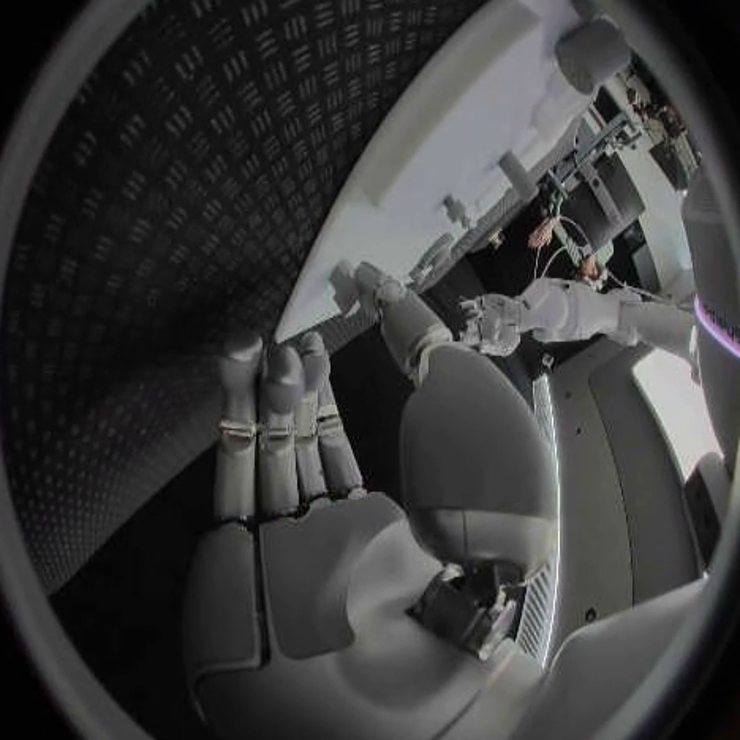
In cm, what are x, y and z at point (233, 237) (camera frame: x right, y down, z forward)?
(-4.7, -3.7, 5.9)

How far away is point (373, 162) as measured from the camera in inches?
2.77

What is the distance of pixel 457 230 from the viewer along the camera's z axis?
297mm

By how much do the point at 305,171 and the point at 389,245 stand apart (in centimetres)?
11.1

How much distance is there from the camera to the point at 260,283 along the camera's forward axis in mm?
89

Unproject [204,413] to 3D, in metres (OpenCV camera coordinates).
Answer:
(-0.127, 0.026, 0.132)

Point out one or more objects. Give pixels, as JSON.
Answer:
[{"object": "board", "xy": [453, 136]}]

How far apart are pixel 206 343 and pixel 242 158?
73 mm

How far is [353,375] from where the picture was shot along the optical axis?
0.821m

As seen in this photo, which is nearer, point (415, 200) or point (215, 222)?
point (215, 222)

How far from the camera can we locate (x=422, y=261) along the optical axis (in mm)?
280

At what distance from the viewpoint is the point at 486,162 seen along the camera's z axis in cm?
11.0

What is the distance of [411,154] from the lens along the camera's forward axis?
6.5cm

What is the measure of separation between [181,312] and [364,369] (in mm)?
804

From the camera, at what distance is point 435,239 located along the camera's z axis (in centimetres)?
24.8

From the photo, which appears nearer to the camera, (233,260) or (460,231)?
(233,260)

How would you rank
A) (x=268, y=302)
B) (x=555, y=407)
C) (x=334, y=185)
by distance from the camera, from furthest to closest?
(x=555, y=407) > (x=268, y=302) > (x=334, y=185)

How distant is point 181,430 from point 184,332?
0.089m
